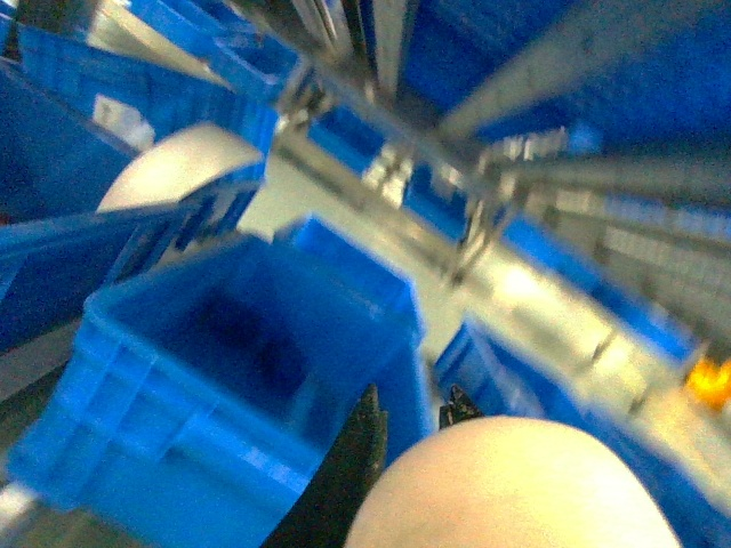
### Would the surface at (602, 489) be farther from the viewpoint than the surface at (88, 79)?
No

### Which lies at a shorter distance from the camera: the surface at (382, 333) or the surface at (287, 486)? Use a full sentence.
Out of the surface at (382, 333) and the surface at (287, 486), closest to the camera is the surface at (287, 486).

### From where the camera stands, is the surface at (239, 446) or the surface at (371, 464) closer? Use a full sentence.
Comparing how far the surface at (239, 446) and the surface at (371, 464) are from the camera, the nearer is the surface at (371, 464).

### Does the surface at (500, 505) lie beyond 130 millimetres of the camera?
No

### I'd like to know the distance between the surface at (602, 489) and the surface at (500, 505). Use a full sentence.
The 3D distance between the surface at (602, 489) and the surface at (500, 505) comes to 20 millimetres.

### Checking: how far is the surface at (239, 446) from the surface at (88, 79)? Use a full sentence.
The real-world distance between the surface at (239, 446) and the surface at (88, 79) is approximately 751 millimetres.

